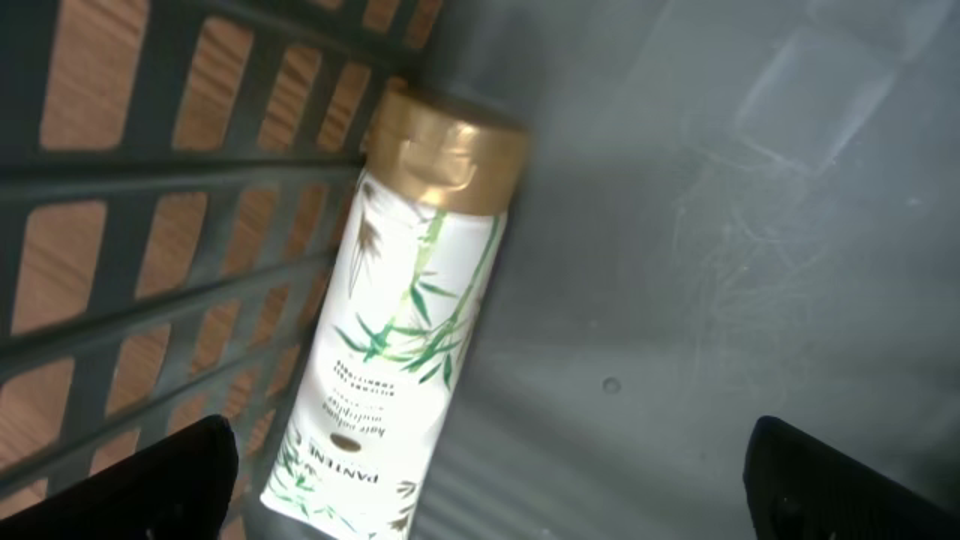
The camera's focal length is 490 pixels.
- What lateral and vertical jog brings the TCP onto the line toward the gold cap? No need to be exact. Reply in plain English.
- Needs 1 centimeter left and 4 centimeters up to point at the gold cap.
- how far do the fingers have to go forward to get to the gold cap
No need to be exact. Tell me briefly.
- 7 centimeters more.
